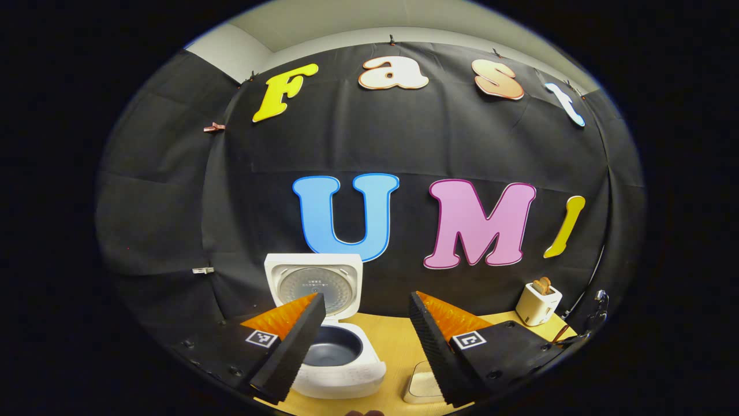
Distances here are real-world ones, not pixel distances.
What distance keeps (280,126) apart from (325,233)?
18.05 inches

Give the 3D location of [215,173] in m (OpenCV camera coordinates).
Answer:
(-0.668, -0.185, 0.583)

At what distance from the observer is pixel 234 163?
23.58 inches

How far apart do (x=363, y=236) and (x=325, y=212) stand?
0.464ft

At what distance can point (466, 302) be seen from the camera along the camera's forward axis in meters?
0.539

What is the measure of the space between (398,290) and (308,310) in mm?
538

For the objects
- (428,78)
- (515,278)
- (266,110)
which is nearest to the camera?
(428,78)

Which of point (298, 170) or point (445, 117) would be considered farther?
point (298, 170)

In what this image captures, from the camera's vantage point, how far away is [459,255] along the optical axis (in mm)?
492

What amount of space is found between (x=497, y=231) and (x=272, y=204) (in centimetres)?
74.0

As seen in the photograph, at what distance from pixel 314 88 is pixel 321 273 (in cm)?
68.1

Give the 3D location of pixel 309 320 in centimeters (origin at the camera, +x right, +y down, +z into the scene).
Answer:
(-3.9, 8.3, 9.9)

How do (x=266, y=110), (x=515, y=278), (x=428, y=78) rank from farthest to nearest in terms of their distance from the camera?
(x=266, y=110)
(x=515, y=278)
(x=428, y=78)

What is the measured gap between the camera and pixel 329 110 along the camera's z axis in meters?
0.501

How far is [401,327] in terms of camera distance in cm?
55.1

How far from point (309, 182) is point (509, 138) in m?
0.640

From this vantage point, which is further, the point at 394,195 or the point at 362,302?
the point at 362,302

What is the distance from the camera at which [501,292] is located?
50.0 cm

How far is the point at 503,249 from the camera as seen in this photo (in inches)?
17.92

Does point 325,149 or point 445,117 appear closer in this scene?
point 445,117

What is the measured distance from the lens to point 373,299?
23.76 inches

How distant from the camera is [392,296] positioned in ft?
1.916

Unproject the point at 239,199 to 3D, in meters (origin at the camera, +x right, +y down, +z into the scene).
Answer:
(-0.522, -0.055, 0.618)
